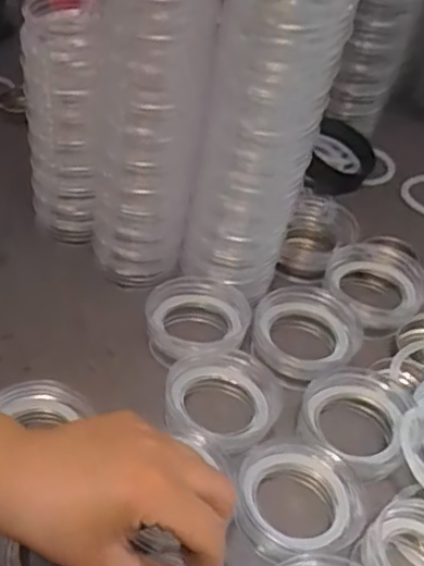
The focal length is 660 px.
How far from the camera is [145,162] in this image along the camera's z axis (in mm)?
430

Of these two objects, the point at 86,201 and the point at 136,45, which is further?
the point at 86,201

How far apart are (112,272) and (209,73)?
0.156 metres

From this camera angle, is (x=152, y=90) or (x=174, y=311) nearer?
(x=152, y=90)

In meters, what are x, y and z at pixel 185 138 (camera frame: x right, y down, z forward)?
(-0.020, -0.087, 0.434)

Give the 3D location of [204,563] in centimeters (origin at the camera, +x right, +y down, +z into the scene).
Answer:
(-0.3, 12.6, 28.3)

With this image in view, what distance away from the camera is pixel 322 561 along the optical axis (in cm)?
33.2

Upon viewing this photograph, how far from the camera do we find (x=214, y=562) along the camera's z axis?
0.284m

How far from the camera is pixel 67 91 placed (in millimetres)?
447

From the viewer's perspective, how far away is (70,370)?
0.442m

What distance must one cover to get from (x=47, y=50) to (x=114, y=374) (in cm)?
21.4

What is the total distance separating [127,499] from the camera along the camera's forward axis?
0.258 m

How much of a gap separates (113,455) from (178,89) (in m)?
0.232

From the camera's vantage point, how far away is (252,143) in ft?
1.352

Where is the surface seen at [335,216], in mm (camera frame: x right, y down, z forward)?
(97, -50, 589)

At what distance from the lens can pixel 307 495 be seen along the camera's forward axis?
39.0 centimetres

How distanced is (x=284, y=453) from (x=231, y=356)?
0.075 m

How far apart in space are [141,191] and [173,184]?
0.021 metres

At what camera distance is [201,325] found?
1.605 feet

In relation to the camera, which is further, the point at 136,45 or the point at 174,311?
the point at 174,311
